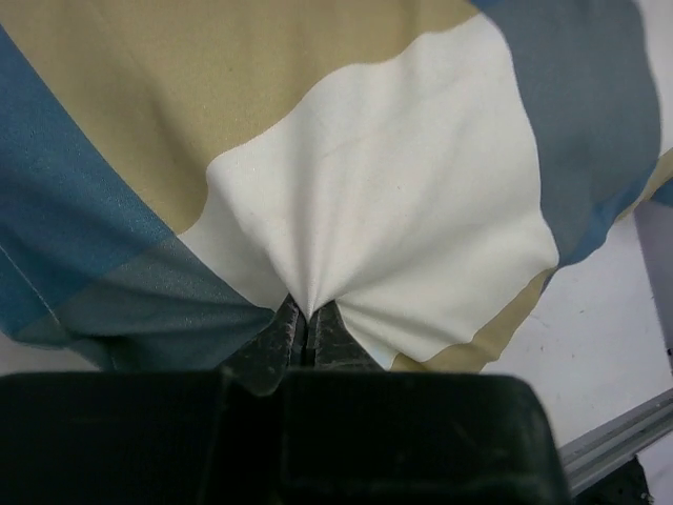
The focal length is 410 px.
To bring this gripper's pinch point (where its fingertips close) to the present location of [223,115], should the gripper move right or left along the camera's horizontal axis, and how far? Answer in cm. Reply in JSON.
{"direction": "left", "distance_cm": 3.5}

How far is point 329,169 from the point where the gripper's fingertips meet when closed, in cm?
5.2

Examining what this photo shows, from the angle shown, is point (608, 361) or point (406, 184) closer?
point (406, 184)

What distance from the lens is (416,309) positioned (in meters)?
0.173

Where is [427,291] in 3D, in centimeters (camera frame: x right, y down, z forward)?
(4.2, 1.5, 17.7)

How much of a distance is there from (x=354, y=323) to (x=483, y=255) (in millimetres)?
76

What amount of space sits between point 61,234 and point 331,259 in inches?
4.37

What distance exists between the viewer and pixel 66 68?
0.503 feet

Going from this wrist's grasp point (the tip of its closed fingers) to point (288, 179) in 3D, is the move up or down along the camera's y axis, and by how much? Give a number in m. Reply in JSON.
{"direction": "up", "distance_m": 0.046}

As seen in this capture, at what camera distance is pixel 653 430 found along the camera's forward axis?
0.507 metres

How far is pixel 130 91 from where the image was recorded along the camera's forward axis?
0.152 m

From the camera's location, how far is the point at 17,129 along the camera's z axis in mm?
152

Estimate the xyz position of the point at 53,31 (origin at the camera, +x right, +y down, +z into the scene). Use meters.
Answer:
(-0.102, -0.083, 0.151)

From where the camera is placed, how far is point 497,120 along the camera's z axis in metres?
0.194

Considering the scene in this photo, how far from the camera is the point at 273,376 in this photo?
7.7 cm

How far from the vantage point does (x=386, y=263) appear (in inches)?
6.44

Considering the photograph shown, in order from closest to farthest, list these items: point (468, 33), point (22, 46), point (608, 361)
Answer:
1. point (22, 46)
2. point (468, 33)
3. point (608, 361)

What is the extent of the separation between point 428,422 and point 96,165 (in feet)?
0.543

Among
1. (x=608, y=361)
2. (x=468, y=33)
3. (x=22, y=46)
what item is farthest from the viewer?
(x=608, y=361)

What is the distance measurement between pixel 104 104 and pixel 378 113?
107 millimetres

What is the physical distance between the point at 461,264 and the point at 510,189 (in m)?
0.046

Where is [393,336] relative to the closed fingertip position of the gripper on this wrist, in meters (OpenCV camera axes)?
(0.032, 0.016, 0.021)

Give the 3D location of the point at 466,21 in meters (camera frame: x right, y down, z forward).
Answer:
(0.065, -0.111, 0.193)

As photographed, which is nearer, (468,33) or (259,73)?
(259,73)

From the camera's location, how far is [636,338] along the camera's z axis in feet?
1.695
